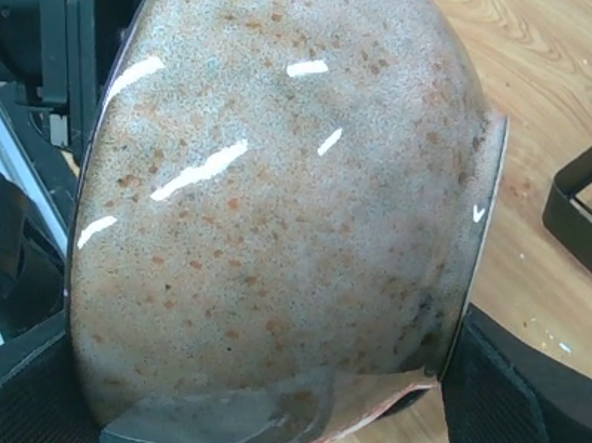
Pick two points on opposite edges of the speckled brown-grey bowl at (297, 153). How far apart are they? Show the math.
True size ~ 6.9 cm
Opposite edges: (91, 146), (478, 255)
Apparent size = sqrt((478 - 91)**2 + (255 - 146)**2) = 402 px
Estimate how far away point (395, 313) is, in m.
0.110
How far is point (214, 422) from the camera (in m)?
0.112
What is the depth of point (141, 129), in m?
0.097
